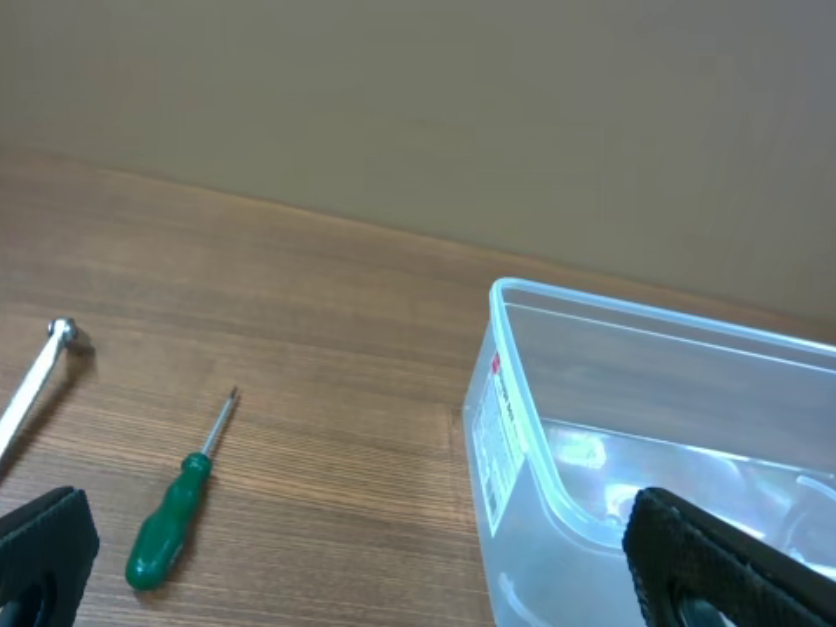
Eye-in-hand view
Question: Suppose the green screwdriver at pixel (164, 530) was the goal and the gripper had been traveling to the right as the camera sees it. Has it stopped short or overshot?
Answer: Overshot.

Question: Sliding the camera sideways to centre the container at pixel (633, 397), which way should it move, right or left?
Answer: Right.

